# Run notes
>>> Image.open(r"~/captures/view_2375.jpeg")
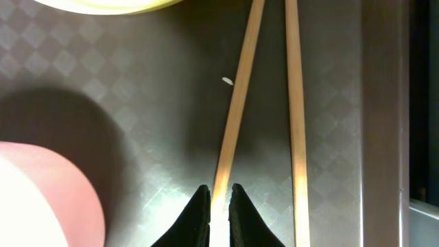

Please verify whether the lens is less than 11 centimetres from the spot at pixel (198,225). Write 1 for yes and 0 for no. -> 1
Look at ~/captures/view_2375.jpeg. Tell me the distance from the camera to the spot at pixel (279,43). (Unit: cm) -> approximately 12.5 centimetres
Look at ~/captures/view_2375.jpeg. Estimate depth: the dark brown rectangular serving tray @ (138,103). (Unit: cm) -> approximately 13.3 centimetres
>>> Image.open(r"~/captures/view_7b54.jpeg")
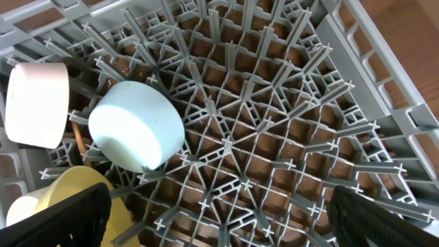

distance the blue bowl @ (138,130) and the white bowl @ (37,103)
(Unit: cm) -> approximately 13.2 centimetres
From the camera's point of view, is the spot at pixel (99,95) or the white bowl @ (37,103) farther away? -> the spot at pixel (99,95)
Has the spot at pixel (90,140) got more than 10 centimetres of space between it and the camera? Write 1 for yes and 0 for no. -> 1
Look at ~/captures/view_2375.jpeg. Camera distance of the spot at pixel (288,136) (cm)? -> approximately 12.8 centimetres
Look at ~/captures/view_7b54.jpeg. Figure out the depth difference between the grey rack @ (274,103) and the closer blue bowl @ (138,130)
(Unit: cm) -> approximately 10.0 centimetres
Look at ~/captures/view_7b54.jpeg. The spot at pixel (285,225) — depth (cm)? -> approximately 30.8 centimetres
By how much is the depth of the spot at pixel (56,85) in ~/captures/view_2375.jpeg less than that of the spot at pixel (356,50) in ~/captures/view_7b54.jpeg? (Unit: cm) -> 14.8 centimetres
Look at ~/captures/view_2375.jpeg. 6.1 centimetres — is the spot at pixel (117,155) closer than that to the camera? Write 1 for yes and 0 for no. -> 0
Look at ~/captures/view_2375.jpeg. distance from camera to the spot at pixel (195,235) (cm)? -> approximately 6.0 centimetres
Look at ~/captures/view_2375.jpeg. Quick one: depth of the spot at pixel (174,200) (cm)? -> approximately 13.4 centimetres
